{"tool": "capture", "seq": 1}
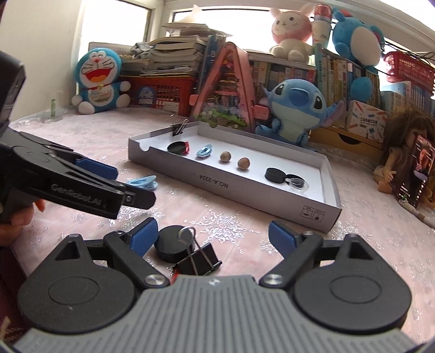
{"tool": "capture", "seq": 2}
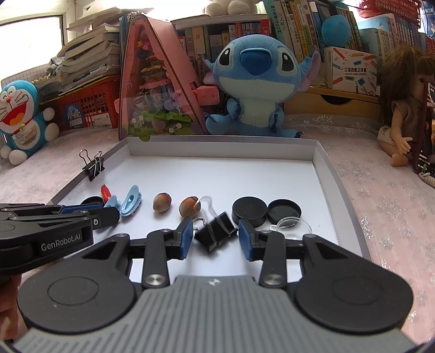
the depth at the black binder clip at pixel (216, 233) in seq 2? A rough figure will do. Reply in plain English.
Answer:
Its depth is about 16 centimetres.
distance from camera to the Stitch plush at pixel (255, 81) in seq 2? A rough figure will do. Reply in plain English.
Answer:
I'd say 28 centimetres.
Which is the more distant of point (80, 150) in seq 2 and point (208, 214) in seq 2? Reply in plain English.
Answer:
That would be point (80, 150) in seq 2.
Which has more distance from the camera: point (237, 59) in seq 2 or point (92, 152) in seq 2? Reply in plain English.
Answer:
Point (92, 152) in seq 2 is further.
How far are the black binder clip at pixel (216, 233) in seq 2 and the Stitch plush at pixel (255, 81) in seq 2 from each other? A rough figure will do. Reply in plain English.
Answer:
Looks like 23 centimetres.
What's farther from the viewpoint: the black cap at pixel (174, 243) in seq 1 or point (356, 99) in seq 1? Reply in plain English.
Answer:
Probably point (356, 99) in seq 1.
